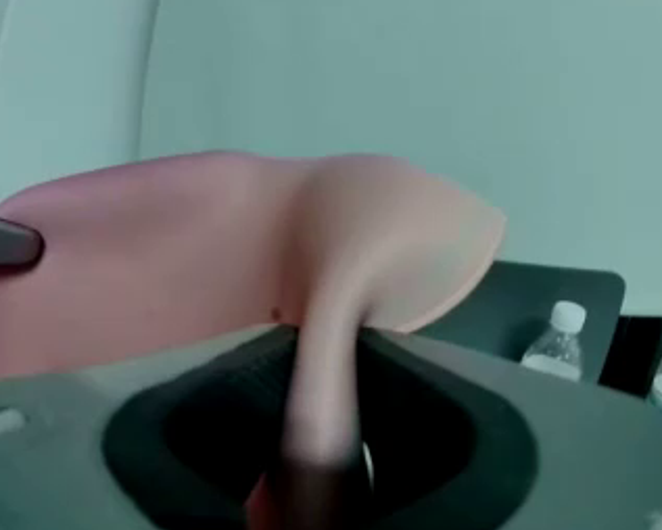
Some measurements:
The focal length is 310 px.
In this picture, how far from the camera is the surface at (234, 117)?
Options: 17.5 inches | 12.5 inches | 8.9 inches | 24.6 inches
24.6 inches
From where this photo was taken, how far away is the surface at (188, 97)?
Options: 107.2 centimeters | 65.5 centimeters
65.5 centimeters
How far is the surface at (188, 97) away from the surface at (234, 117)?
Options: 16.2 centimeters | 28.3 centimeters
16.2 centimeters
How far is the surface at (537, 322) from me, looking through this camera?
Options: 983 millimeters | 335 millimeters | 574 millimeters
335 millimeters
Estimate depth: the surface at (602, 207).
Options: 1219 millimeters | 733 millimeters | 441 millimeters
441 millimeters
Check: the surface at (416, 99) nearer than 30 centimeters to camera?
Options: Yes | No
No
